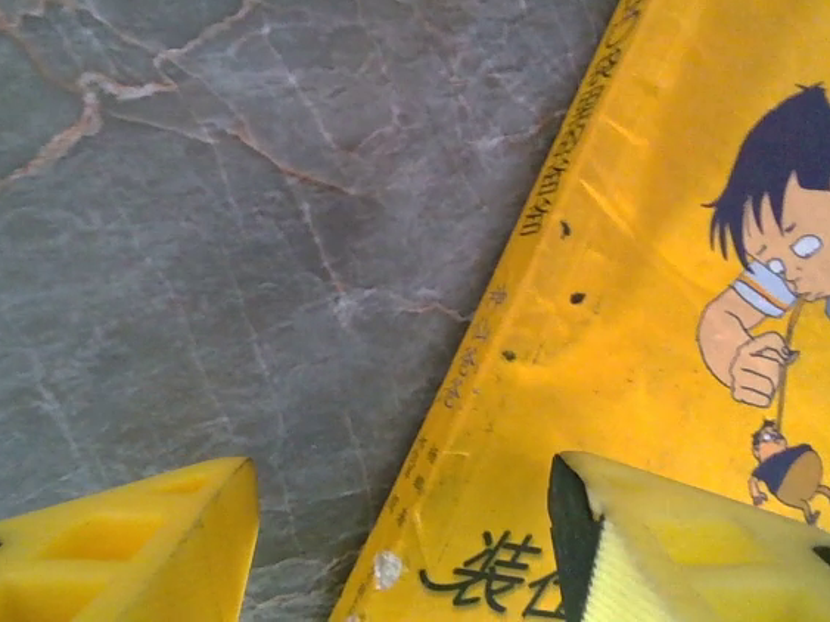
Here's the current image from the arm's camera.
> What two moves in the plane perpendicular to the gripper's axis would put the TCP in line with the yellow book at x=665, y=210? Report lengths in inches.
Right 1.8 in; up 1.5 in.
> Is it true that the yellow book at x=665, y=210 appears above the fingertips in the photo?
Yes.
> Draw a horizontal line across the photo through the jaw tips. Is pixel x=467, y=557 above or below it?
Below.
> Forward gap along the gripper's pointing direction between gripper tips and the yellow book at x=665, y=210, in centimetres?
About 2.8 cm.
